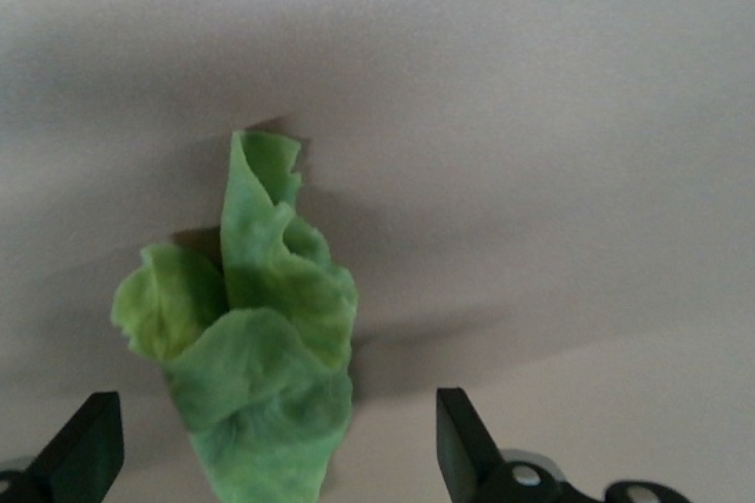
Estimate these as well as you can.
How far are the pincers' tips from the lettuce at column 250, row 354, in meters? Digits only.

0.038

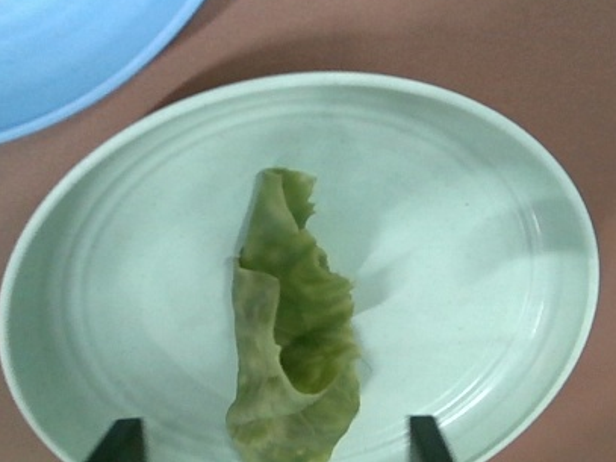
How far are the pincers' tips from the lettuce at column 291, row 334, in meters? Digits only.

0.037

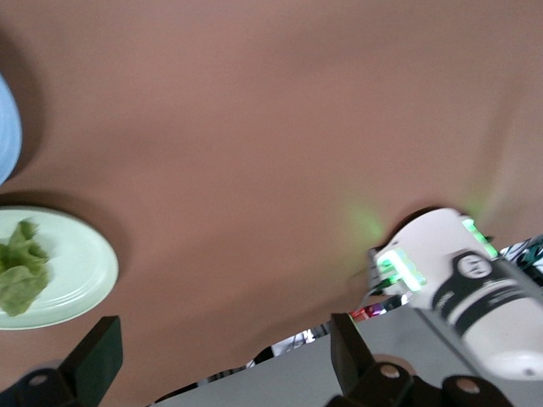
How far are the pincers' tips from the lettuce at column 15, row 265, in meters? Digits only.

0.334

